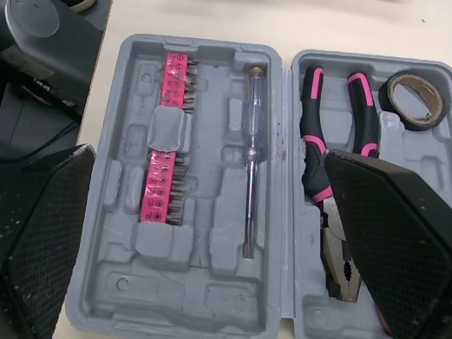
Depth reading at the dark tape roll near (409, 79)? 9.7 in
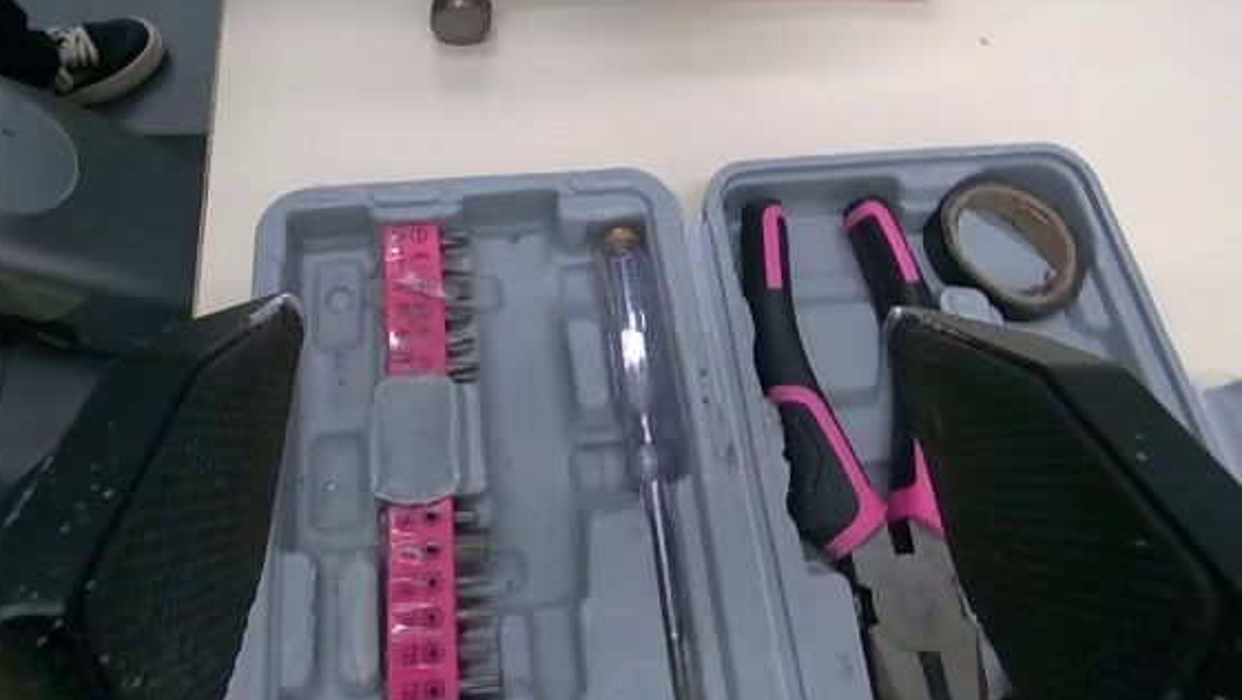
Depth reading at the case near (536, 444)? 8.9 in
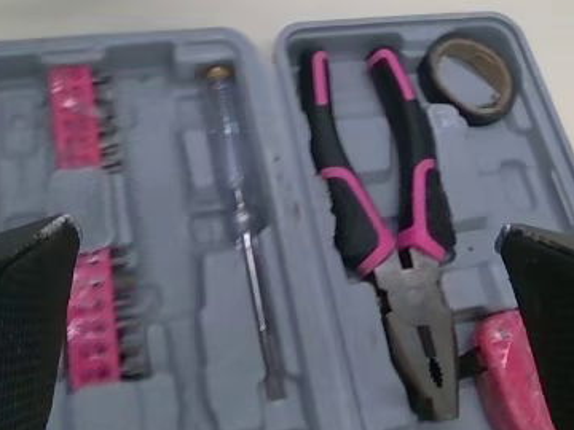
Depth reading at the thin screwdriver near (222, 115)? 10.0 in
